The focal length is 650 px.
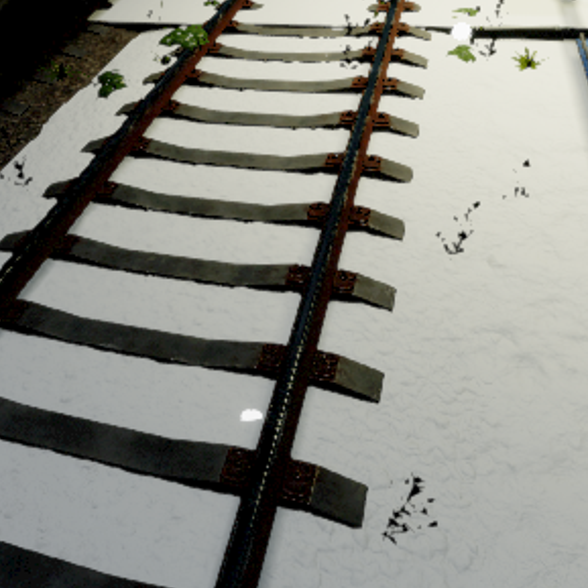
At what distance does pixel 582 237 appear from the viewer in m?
5.09

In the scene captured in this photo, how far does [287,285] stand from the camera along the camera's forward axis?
14.5ft

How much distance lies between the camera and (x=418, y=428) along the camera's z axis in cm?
375

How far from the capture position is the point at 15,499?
331 centimetres

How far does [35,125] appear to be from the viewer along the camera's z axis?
6545 mm

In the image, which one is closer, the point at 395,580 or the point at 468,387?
the point at 395,580

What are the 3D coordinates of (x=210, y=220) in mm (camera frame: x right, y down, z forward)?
(-688, -592, 5131)

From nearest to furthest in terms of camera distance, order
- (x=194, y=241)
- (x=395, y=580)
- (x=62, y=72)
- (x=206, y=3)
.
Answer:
1. (x=395, y=580)
2. (x=194, y=241)
3. (x=62, y=72)
4. (x=206, y=3)

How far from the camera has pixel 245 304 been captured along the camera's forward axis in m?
4.42

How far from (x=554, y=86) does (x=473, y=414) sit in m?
4.38

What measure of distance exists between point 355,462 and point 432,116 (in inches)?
154

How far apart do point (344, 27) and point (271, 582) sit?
6817 mm

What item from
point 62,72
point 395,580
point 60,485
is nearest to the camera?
point 395,580

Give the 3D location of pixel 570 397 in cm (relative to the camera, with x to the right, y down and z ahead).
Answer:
(151, 57, 400)

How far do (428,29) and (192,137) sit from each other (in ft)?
11.6

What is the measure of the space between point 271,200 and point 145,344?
1802 millimetres

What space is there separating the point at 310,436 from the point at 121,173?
3.14m

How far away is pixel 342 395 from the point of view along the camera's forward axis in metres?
3.85

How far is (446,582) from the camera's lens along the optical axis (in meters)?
3.20

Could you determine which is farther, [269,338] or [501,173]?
[501,173]

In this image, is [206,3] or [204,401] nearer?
[204,401]

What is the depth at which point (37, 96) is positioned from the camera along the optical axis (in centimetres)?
696

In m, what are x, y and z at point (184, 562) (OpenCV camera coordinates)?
(-0.54, 1.25, 3.10)
